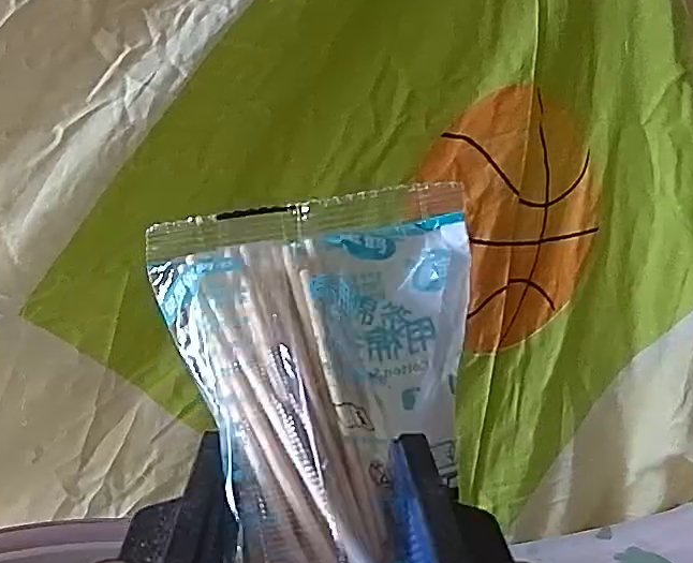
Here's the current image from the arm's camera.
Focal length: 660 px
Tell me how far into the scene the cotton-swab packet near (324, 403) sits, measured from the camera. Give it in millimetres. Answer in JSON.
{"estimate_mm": 114}
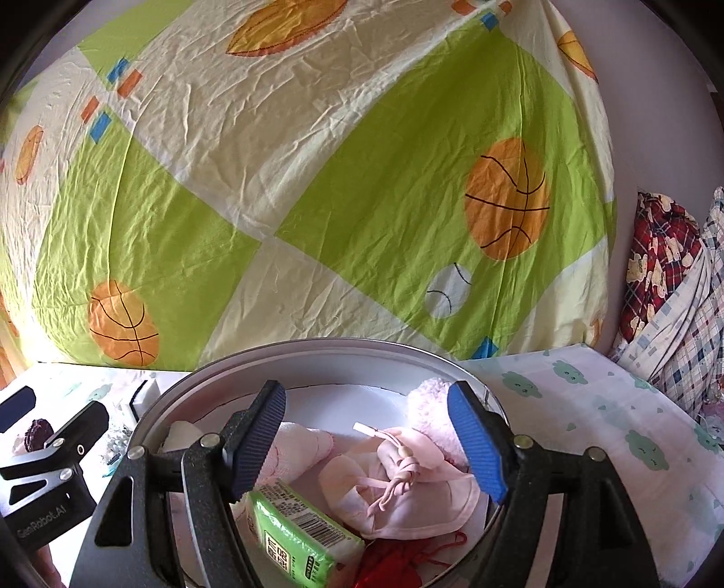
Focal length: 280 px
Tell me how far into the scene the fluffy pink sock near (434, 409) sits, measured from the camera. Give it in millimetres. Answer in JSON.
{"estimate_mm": 171}
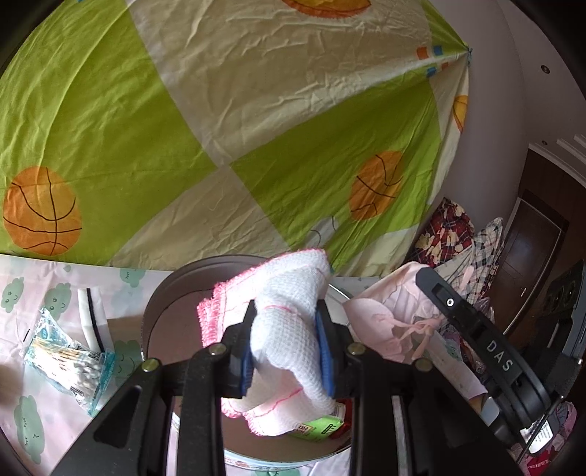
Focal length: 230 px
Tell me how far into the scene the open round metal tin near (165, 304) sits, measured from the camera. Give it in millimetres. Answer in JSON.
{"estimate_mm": 225}
